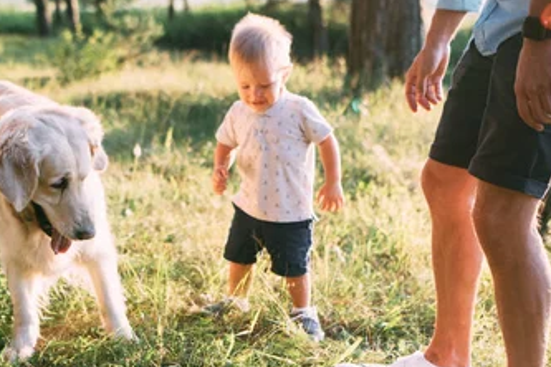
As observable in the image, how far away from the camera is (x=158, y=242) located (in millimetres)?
3707

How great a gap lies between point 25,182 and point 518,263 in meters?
1.79

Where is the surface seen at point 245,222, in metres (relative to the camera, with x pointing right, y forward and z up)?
(-0.15, 3.00, -0.19)

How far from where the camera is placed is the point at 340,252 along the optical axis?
353cm

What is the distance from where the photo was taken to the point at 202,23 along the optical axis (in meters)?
20.6

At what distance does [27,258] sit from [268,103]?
128cm

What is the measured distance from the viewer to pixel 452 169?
2.34m

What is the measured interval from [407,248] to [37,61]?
11.1 metres

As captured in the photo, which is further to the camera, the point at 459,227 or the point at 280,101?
the point at 280,101

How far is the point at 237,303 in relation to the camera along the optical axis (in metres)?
3.01

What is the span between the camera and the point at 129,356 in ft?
8.28

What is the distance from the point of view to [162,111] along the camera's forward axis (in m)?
7.07

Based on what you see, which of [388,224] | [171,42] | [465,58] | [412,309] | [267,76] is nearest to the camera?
[465,58]

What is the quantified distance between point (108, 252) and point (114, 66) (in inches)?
278

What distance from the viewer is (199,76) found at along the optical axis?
8937 millimetres

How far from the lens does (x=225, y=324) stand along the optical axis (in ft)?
9.56

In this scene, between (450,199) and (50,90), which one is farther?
(50,90)

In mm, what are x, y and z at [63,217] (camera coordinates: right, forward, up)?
(-861, 2446, -138)

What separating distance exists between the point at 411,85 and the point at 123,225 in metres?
2.10

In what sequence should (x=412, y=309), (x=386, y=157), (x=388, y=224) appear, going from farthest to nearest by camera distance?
(x=386, y=157) > (x=388, y=224) > (x=412, y=309)

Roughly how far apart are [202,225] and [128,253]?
53cm

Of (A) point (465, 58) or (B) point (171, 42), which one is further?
(B) point (171, 42)

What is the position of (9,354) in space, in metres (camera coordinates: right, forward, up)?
(-1.14, 2.56, -0.73)
